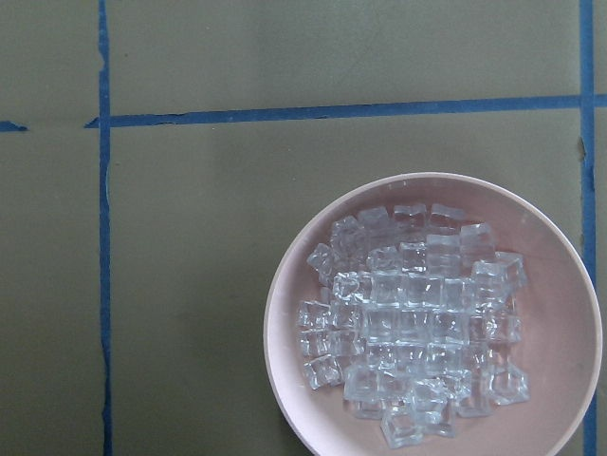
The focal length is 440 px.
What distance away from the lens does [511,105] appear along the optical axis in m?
0.356

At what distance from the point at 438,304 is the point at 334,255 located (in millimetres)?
82

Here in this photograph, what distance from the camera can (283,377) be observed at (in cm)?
28.9

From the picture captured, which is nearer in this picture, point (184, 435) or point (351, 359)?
point (351, 359)

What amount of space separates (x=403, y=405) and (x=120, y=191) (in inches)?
11.55

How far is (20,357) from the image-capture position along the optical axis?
40.0 centimetres

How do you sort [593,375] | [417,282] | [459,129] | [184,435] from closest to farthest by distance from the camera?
[593,375] < [417,282] < [459,129] < [184,435]

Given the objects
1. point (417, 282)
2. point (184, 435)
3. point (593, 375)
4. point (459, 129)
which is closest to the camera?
point (593, 375)

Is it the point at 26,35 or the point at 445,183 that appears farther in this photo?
the point at 26,35

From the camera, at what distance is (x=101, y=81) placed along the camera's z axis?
391 millimetres

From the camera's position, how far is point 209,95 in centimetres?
38.1

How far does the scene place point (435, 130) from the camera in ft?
1.188

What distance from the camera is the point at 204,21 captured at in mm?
381

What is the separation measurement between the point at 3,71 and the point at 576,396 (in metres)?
0.524

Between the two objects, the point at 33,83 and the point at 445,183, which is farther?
the point at 33,83

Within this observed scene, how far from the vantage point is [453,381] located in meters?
0.313

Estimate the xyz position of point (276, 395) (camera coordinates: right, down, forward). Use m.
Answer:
(-0.018, 0.106, 0.276)

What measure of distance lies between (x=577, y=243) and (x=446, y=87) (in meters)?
0.164

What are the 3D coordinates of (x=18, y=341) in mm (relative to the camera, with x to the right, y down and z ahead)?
(-262, 105, 400)

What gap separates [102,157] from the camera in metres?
0.391

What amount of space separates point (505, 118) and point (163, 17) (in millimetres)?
305

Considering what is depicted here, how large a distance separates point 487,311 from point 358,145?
0.164 m

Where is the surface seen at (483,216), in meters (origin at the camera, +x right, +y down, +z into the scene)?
(0.125, -0.007, 0.308)
